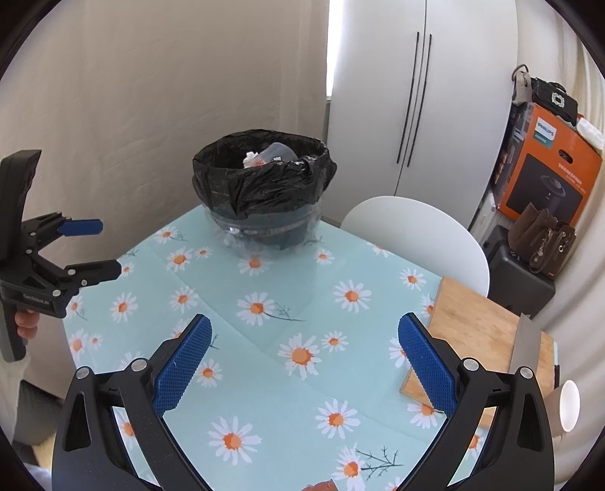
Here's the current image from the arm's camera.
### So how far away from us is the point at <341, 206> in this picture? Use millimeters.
about 1580mm

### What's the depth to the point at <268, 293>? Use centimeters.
about 37.9cm

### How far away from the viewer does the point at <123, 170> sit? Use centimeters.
about 49.1cm

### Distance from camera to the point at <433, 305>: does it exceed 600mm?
no

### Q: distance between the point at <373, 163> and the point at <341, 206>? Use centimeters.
about 40.5cm

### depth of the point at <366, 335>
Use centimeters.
about 32.6cm

